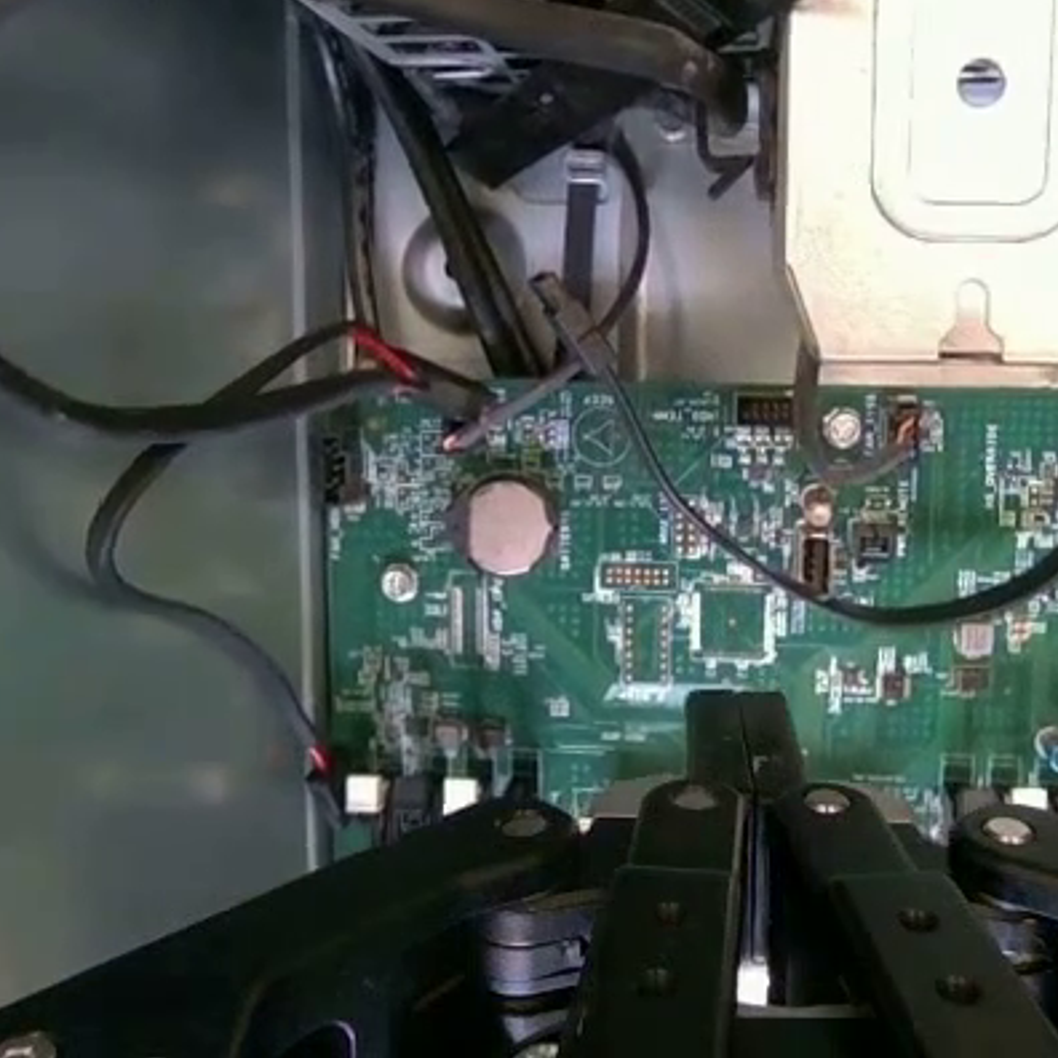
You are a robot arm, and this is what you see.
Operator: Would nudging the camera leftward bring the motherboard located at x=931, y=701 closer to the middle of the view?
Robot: no
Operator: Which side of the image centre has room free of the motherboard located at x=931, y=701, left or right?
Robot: left
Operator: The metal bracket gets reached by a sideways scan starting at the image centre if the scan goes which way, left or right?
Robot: right
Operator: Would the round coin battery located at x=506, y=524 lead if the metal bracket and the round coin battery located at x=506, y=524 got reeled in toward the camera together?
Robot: no
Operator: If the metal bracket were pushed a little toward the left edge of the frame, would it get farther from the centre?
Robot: no
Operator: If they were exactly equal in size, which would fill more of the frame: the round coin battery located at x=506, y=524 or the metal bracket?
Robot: the metal bracket
